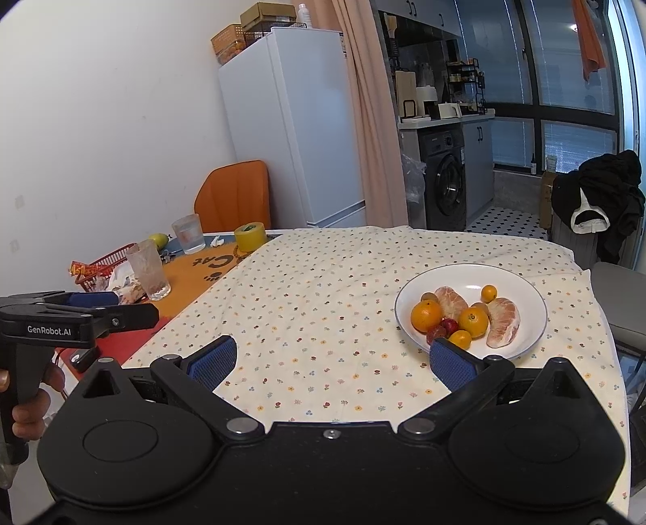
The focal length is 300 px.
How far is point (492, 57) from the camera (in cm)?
200.8
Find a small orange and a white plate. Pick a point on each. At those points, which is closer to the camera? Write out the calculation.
Small orange: at (427, 312), depth ≈ 36.3 cm
White plate: at (467, 279), depth ≈ 42.9 cm
Comparison: 36.3 < 42.9
Answer: small orange
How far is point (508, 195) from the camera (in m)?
2.451
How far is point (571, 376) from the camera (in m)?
0.064
